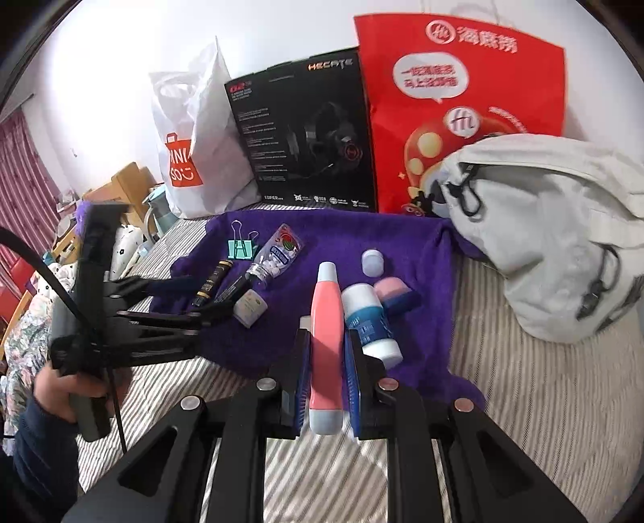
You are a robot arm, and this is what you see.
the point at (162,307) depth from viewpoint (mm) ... 263
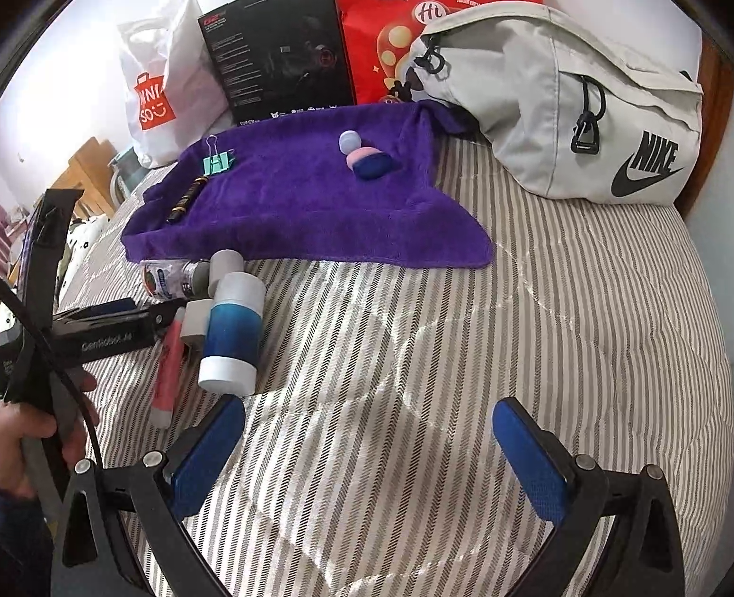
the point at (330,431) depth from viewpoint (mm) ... 148
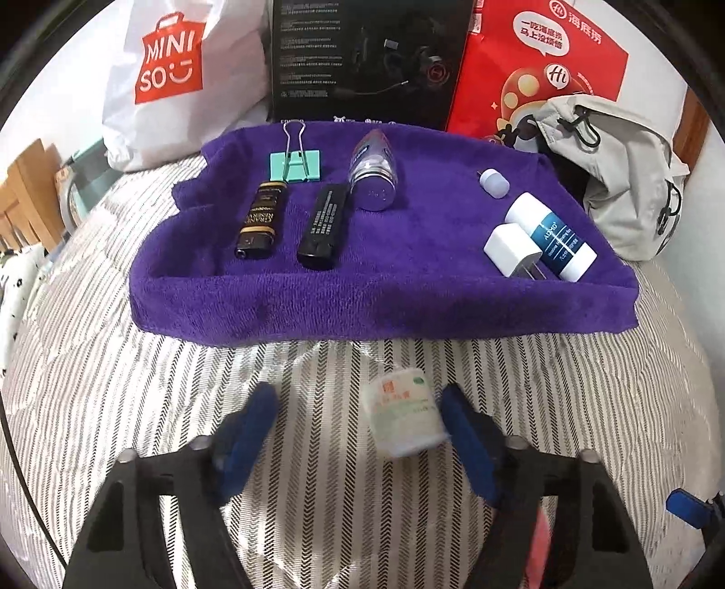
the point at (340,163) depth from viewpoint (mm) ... 229
